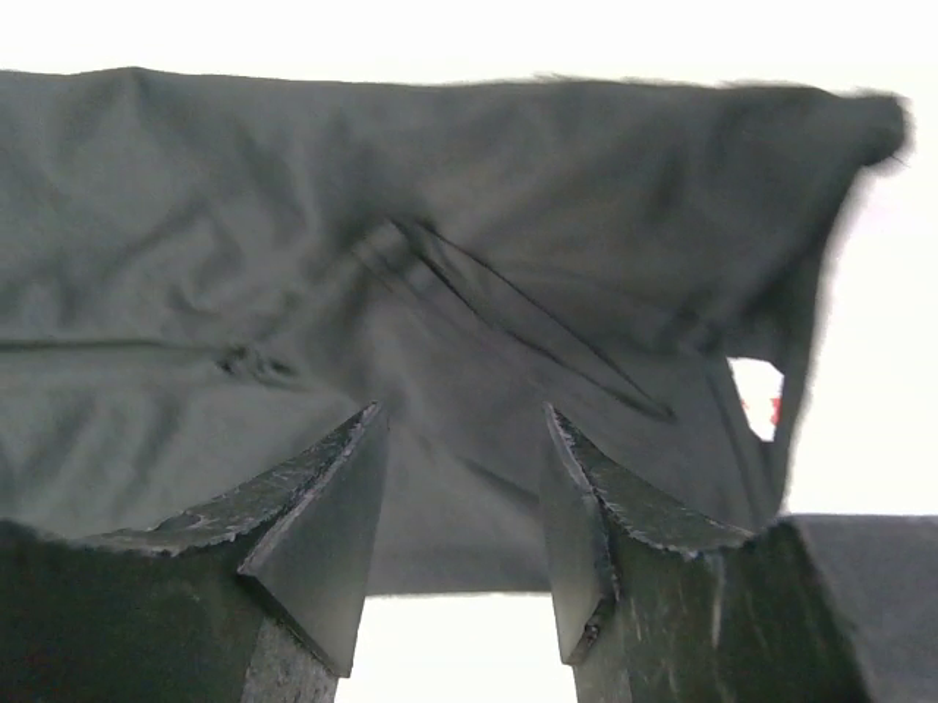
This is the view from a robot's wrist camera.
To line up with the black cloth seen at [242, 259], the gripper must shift left.
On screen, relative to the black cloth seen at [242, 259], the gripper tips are lower.
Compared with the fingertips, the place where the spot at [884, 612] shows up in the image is lower.
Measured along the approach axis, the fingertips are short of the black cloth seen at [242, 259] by 79mm.
